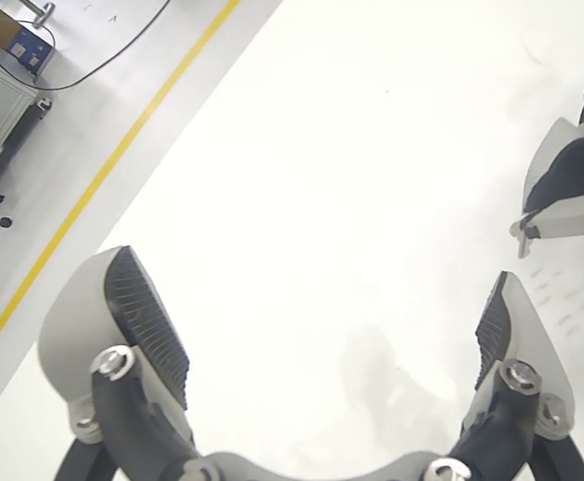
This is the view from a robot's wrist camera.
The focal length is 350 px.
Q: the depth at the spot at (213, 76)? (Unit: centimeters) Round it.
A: 173 cm
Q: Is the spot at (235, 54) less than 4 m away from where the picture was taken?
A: yes
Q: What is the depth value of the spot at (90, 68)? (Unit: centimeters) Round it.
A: 254 cm
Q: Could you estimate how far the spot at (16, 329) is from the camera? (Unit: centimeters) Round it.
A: 188 cm
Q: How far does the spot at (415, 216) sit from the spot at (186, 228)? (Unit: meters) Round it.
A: 0.23 m
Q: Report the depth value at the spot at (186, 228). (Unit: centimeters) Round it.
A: 36 cm
